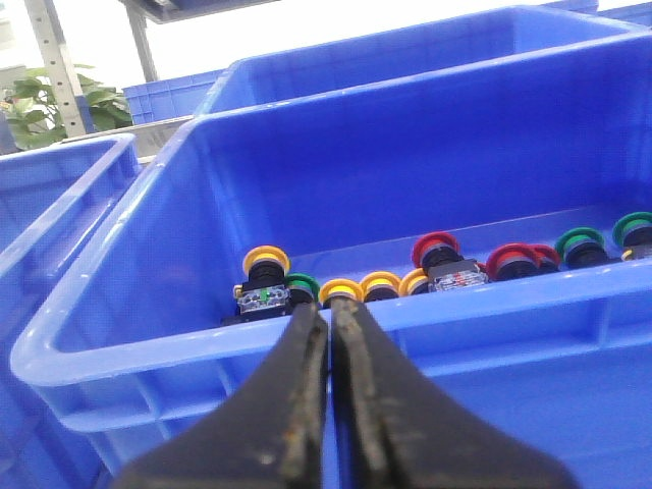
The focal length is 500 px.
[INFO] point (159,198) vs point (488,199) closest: point (159,198)
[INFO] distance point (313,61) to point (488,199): 379mm
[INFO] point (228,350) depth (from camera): 168mm
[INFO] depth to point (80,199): 341mm
